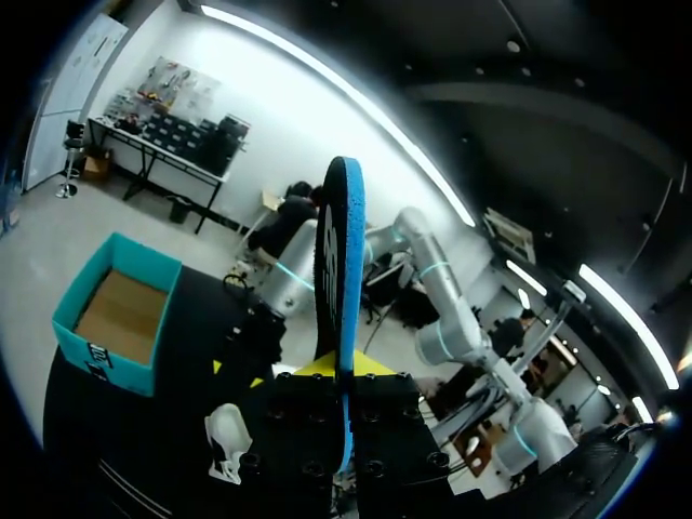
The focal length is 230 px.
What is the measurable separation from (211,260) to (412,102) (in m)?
3.302

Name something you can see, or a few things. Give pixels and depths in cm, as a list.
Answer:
- shoe (227,438): 33.6 cm

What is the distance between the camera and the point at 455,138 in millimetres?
2974

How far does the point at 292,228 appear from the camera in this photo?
7.058ft

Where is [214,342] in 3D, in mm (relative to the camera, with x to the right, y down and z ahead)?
(-433, 252, 630)

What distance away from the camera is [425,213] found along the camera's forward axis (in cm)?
410.6

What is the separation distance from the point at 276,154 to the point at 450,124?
2653 millimetres

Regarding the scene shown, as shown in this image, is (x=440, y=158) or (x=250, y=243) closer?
(x=250, y=243)

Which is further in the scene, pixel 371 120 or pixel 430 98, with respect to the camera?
pixel 371 120

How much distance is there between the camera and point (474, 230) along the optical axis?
4722mm

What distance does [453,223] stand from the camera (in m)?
4.518

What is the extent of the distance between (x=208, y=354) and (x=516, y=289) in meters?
7.510

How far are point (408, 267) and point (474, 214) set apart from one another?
2248mm

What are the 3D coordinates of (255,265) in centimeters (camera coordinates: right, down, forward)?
(-110.6, 0.2, 263.1)

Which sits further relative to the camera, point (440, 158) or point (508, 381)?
point (440, 158)

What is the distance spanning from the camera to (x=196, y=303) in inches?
27.54

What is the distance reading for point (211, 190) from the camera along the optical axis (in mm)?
2586

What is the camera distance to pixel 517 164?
2454 mm
